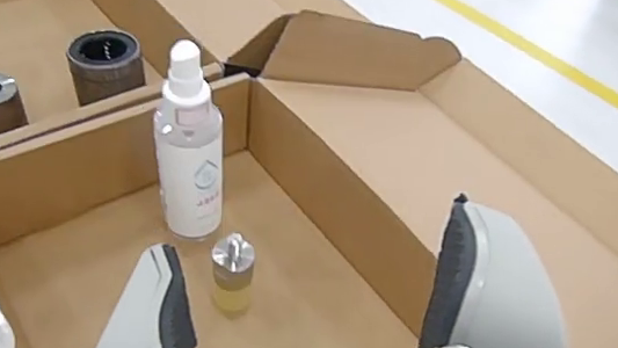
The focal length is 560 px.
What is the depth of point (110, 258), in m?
0.375
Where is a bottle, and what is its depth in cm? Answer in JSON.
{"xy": [189, 123], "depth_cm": 31.7}
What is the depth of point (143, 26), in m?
0.493
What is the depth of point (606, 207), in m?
0.475
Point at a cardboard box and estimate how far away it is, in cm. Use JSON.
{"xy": [358, 128], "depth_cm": 41.7}
